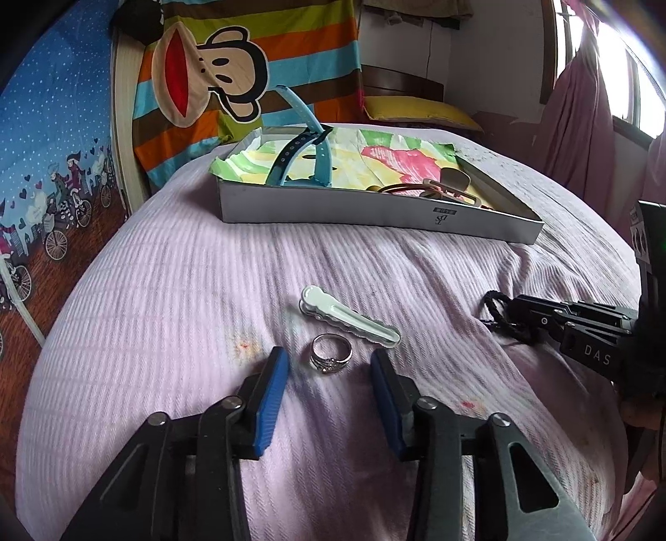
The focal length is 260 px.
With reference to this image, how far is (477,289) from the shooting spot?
169 mm

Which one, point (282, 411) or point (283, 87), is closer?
point (282, 411)

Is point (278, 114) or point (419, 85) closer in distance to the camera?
point (278, 114)

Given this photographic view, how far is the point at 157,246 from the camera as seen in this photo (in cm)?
13.5

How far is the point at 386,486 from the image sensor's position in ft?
0.219

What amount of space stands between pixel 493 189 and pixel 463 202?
0.176 m

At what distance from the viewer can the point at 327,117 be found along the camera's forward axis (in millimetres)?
1179

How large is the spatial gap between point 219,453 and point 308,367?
0.058 metres

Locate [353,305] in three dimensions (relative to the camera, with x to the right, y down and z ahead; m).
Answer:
(0.013, 0.008, 0.139)

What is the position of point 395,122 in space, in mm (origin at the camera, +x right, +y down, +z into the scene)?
(326, -822, 1029)

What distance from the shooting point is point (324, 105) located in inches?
45.33

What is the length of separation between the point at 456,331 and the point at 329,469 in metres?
0.102

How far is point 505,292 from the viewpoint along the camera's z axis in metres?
0.174

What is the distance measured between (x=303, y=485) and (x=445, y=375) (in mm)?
77

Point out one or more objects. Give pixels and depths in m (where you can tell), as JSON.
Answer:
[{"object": "yellow pillow", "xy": [416, 110], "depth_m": 1.006}, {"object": "striped monkey-print cloth", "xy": [233, 75]}, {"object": "tray", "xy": [375, 217], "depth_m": 0.194}, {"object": "blue patterned curtain", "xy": [54, 146]}, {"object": "silver ring", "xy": [330, 359]}, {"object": "white hair clip", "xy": [350, 318], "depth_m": 0.129}]

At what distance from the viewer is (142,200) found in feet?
3.426

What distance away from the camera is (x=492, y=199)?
305 millimetres

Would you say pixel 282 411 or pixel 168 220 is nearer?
pixel 282 411
